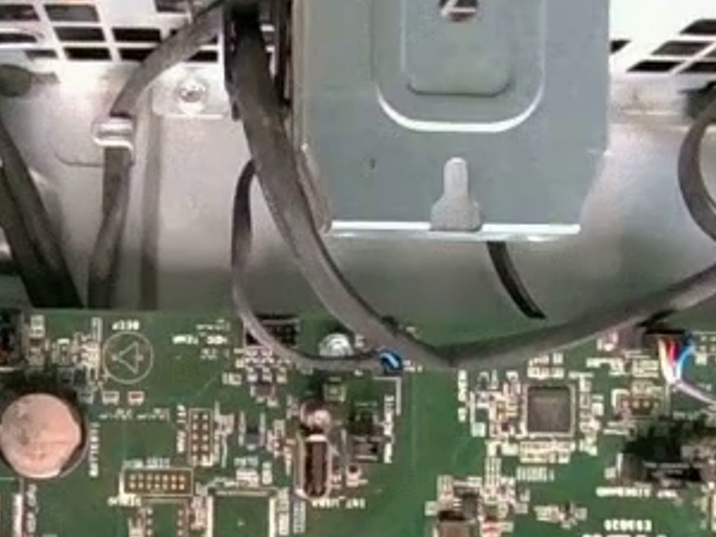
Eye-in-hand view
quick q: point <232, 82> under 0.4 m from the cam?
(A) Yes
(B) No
A
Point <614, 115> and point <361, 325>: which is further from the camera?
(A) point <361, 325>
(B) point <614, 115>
B
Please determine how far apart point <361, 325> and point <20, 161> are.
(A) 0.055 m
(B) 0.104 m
B
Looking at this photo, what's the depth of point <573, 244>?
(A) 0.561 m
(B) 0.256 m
B
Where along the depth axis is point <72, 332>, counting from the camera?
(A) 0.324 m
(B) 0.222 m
B
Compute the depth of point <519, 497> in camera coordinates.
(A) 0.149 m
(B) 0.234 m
B
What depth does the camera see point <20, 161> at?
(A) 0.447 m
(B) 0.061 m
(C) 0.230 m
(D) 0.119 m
C
